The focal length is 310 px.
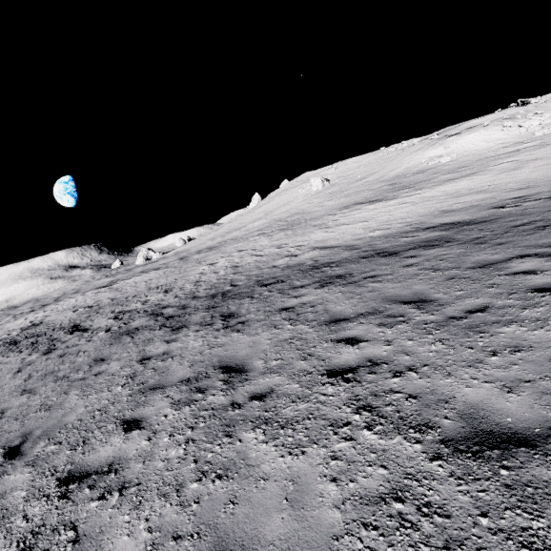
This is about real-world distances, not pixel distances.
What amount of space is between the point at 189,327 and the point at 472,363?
8.19m

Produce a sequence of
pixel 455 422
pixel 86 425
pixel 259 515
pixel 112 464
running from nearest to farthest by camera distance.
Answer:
1. pixel 259 515
2. pixel 455 422
3. pixel 112 464
4. pixel 86 425

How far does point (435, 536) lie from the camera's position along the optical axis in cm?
237

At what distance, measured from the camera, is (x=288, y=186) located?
71200mm

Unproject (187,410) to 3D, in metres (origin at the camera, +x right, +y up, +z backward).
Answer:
(-1.48, -2.27, -5.21)

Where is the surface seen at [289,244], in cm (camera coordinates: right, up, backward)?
(102, 228, -2213)

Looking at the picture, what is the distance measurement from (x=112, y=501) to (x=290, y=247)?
59.2 feet

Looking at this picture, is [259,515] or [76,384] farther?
[76,384]

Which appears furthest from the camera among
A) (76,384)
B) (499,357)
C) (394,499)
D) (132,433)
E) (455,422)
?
(76,384)

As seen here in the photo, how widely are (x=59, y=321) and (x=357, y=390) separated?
930 inches

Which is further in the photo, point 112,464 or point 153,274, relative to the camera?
point 153,274

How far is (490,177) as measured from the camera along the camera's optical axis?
21287 mm

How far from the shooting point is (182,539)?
3.00 meters

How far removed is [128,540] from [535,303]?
6.55 metres

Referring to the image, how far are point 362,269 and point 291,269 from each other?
4488 mm

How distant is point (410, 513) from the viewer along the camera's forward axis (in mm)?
2580

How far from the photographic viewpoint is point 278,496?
3117 millimetres

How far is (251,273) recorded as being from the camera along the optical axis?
55.1 feet

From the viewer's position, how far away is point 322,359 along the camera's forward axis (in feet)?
17.9

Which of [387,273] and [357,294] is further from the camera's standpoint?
[387,273]

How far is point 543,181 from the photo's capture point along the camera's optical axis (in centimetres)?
1585

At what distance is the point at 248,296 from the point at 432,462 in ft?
30.5

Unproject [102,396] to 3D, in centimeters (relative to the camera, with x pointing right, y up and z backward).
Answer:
(-384, -267, -688)
